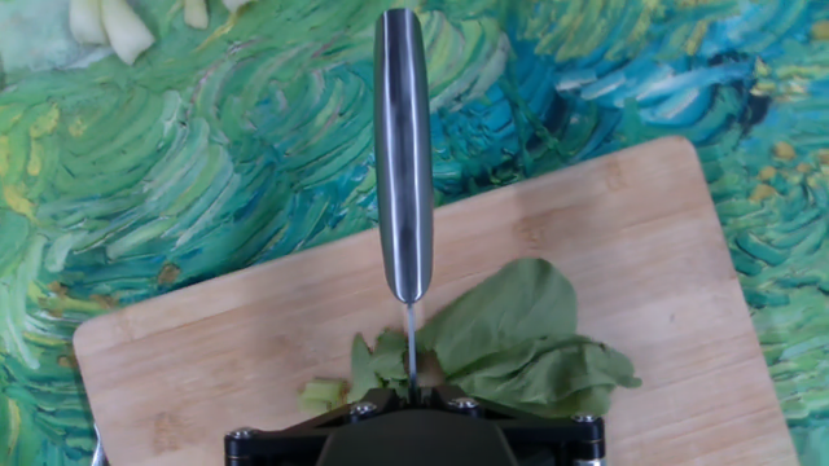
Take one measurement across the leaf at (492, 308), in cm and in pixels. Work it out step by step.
Physical size ~ 3.1 cm
Opposite edges: (484, 282), (506, 350)
Size in pixels = sqrt((506 - 484)**2 + (350 - 282)**2) = 71 px
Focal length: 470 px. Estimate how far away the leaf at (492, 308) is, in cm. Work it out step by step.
Distance from the camera = focal length * physical size / size in pixels = 470 * 3.1 / 71 = 20.5 cm
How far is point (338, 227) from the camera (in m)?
0.239
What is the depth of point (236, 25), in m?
0.268
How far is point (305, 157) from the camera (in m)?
0.248
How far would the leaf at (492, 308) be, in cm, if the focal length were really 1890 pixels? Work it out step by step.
Distance from the camera = focal length * physical size / size in pixels = 1890 * 3.1 / 71 = 82.5 cm
